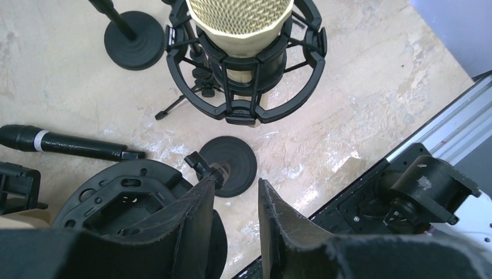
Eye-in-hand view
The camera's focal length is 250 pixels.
[request] Suppose a toy car drives from the black microphone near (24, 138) straight to the photo's right side. Does it have to cross the middle of the photo?
[reply] yes
[request] If the image is split into two equal columns numbered 0 and 1 from the right, which holds the black microphone, column 0 or column 1?
[reply] column 1
[request] Suppose the right side of the image were blacked out. Would the thin stand near (134, 34) be hidden?
[reply] no
